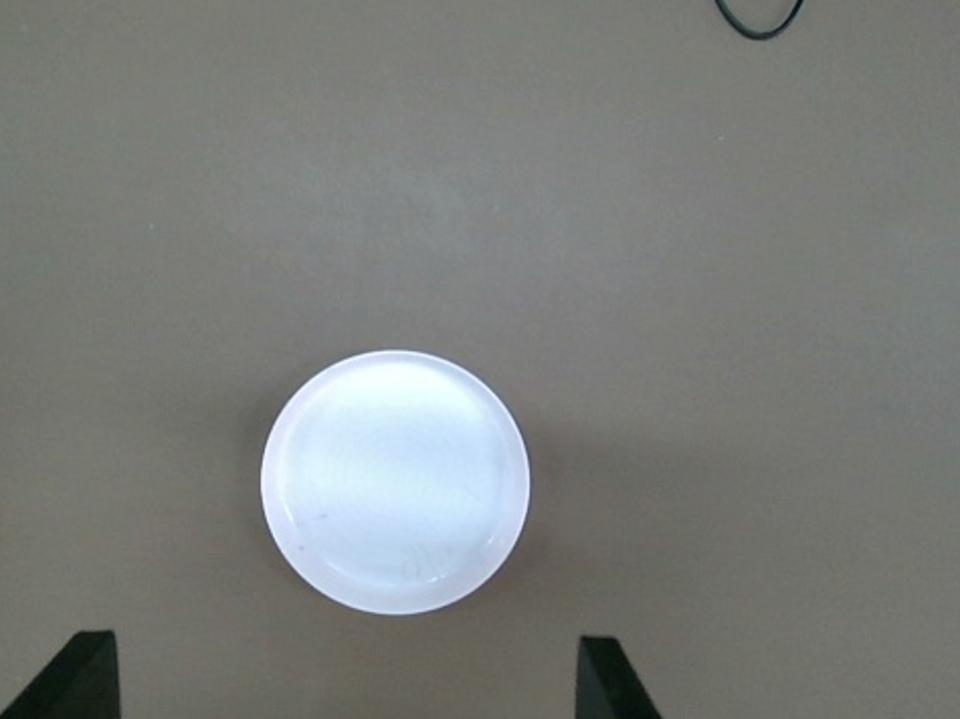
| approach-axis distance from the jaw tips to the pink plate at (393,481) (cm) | 38 |
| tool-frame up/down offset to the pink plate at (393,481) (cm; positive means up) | -6 |
